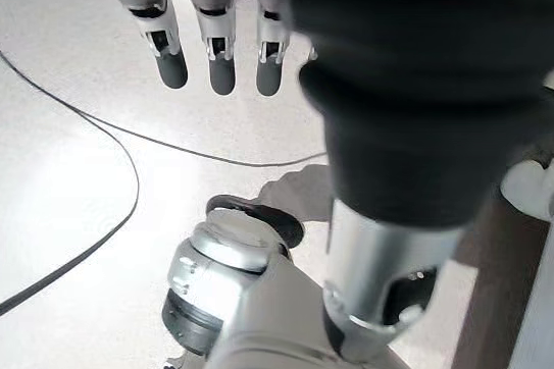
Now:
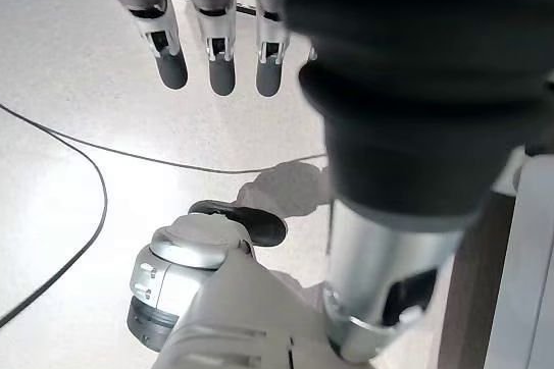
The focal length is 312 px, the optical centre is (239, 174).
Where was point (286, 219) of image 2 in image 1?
[305, 222]
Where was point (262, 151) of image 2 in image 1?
[286, 148]
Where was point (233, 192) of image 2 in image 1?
[254, 189]
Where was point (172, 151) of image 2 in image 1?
[195, 141]
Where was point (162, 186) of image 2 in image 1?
[182, 175]
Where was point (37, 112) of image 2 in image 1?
[63, 91]
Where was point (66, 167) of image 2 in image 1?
[89, 148]
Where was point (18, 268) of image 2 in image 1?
[34, 244]
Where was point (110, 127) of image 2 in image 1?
[135, 112]
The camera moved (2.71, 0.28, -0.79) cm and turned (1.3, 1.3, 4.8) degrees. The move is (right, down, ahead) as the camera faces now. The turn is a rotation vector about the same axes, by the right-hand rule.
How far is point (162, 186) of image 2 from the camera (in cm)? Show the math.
Match in image 1: (182, 175)
Lens distortion: small
Corrected for the turn = (182, 175) rotated by (-1.3, -1.3, -4.8) degrees = (175, 187)
Parallax in x = 175 − 162 = 13 px
Pixels from centre = 175 − 239 = -64 px
Depth = (focal length × move right − pixels from centre × move ahead) ÷ parallax = (312 × 2.71 − (-64) × (-0.79)) ÷ 13 = (845.52 − 50.56) ÷ 13 = 794.96 ÷ 13 = 61.2 cm
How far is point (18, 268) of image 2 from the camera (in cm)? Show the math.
Match in image 1: (34, 244)
Lens distortion: small
Corrected for the turn = (34, 244) rotated by (-1.3, -1.3, -4.8) degrees = (29, 270)
Parallax in x = 29 − 18 = 11 px
Pixels from centre = 29 − 239 = -210 px
Depth = (focal length × move right − pixels from centre × move ahead) ÷ parallax = (312 × 2.71 − (-210) × (-0.79)) ÷ 11 = (845.52 − 165.9) ÷ 11 = 679.62 ÷ 11 = 61.8 cm
